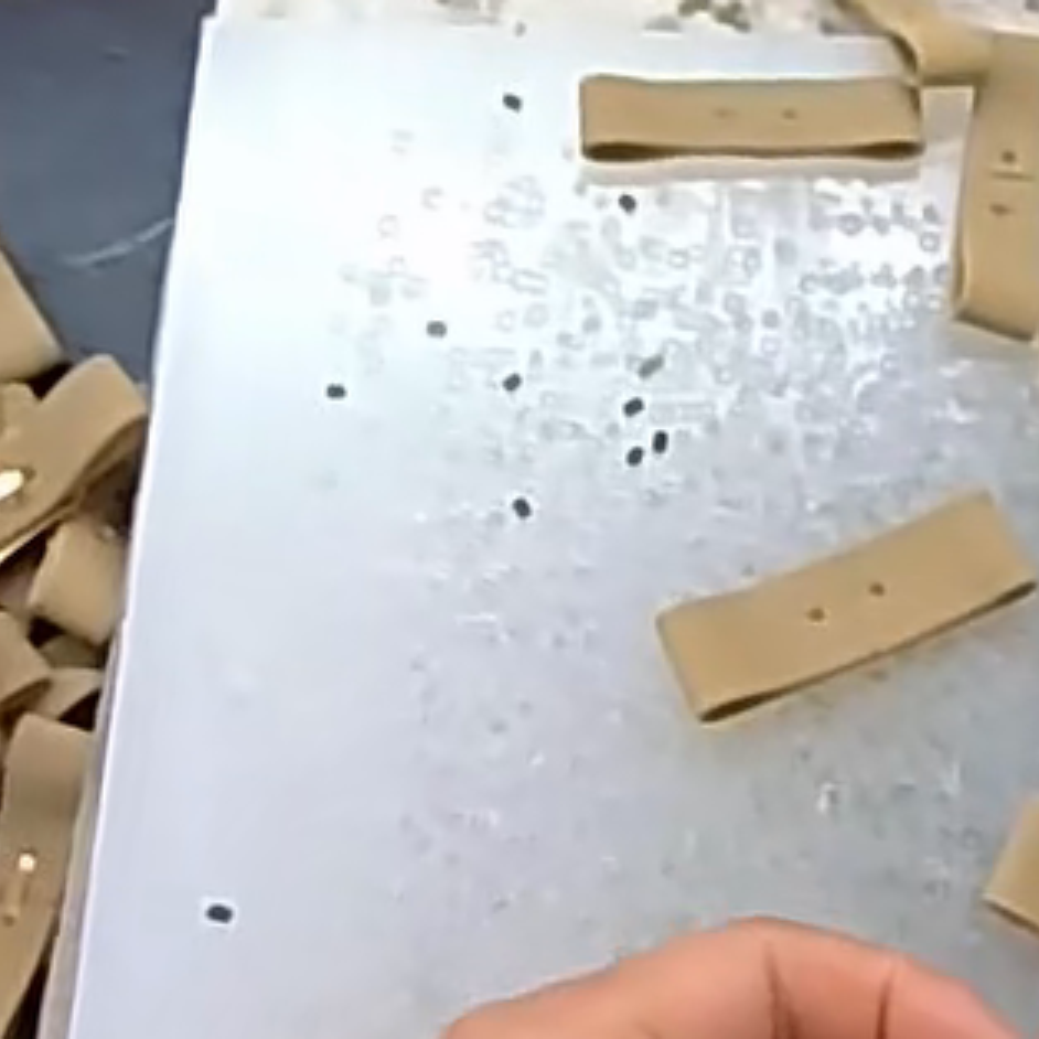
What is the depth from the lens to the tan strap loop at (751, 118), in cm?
36.7
